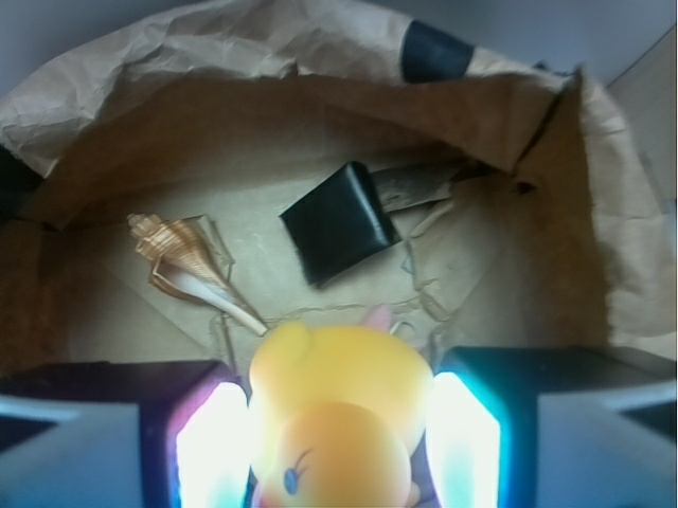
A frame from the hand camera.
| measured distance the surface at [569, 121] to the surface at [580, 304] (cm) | 11.8 |
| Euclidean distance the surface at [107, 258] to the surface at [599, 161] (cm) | 21.9 |
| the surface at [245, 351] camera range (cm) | 18.5 |
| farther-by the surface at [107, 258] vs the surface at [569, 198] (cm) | 8.9 |
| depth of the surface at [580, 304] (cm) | 16.5 |
